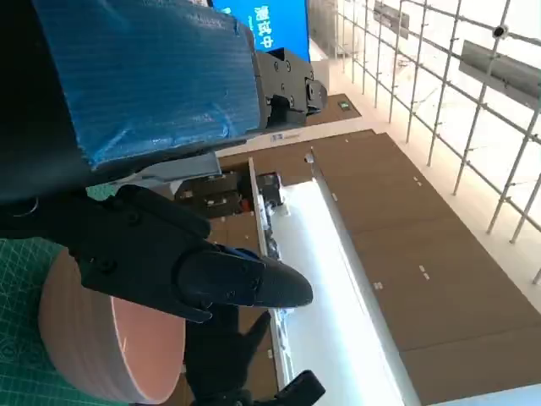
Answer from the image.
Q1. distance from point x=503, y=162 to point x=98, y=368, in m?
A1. 3.46

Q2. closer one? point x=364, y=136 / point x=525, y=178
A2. point x=525, y=178

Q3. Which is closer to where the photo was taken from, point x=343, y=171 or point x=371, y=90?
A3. point x=343, y=171

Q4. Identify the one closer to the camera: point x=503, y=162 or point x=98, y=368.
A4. point x=98, y=368

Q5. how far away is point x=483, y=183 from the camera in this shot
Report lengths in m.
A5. 3.15

